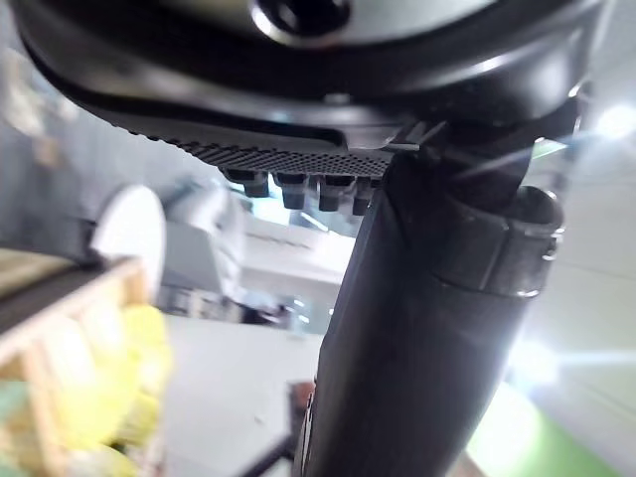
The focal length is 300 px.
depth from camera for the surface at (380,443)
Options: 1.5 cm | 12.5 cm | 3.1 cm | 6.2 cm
6.2 cm
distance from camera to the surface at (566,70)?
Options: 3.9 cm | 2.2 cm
3.9 cm
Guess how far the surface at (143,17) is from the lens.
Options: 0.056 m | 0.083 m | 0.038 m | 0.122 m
0.038 m
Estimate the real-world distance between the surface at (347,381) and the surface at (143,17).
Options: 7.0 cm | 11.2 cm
7.0 cm
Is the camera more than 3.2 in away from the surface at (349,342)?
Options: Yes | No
No
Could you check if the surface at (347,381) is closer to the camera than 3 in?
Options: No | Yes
Yes
